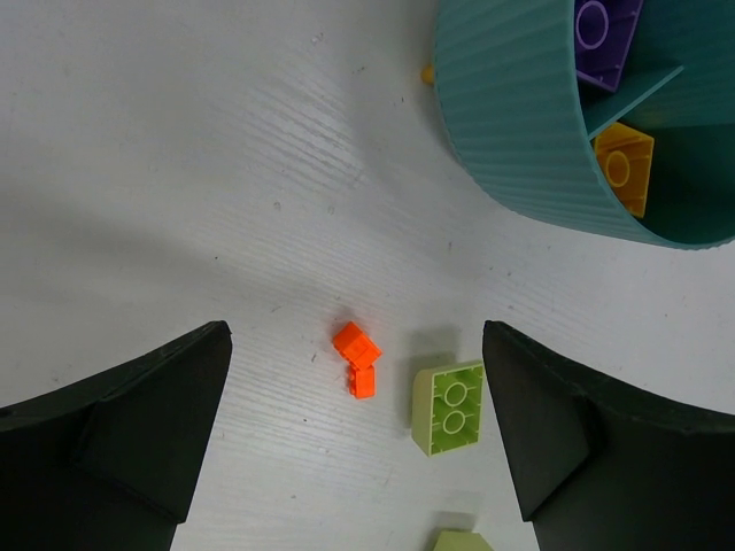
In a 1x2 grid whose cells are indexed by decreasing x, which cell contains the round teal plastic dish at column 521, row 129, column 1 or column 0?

Column 0.

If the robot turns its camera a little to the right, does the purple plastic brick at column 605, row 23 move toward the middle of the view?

Yes.

